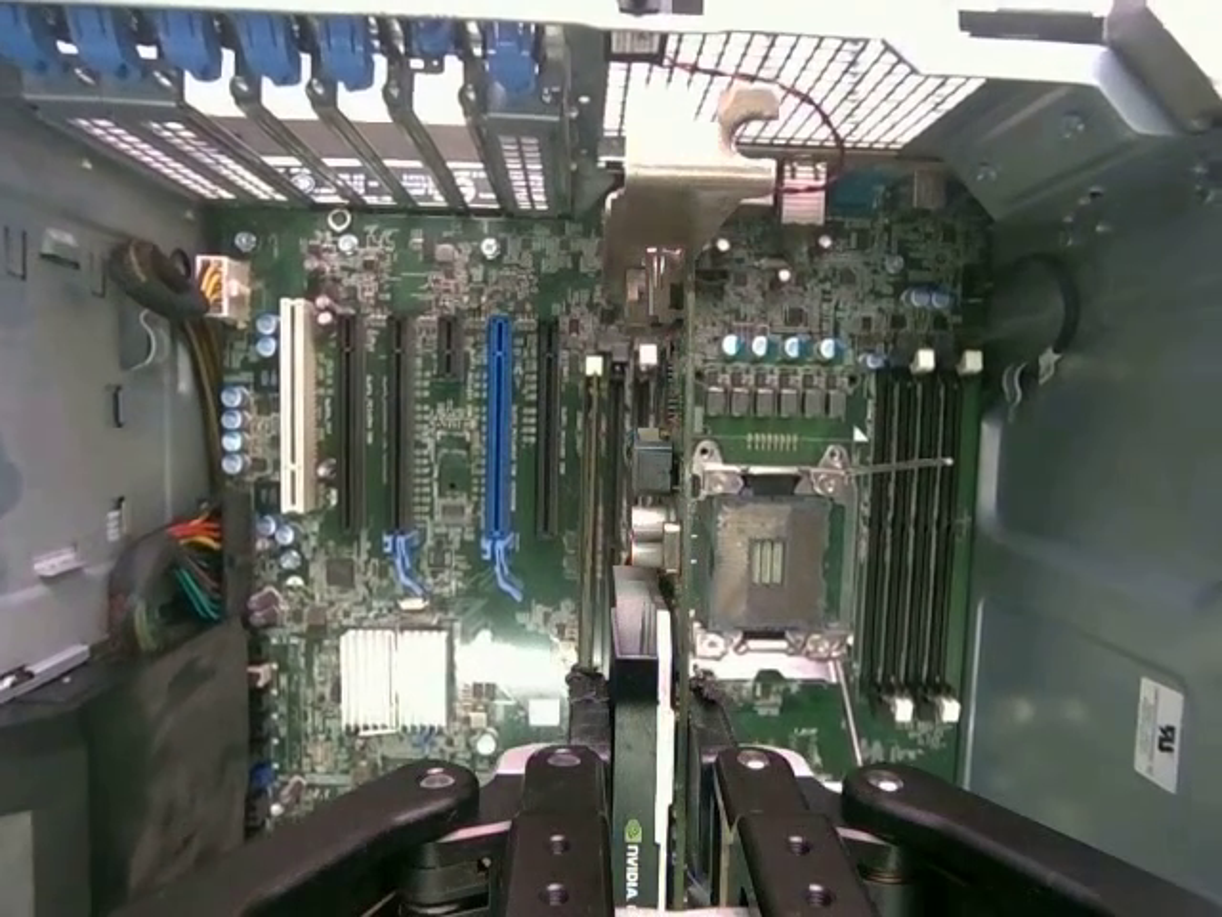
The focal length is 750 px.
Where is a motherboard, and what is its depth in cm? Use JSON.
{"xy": [417, 373], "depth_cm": 31.3}
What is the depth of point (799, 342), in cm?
31.0
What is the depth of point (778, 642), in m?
0.32
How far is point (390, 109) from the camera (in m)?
0.21
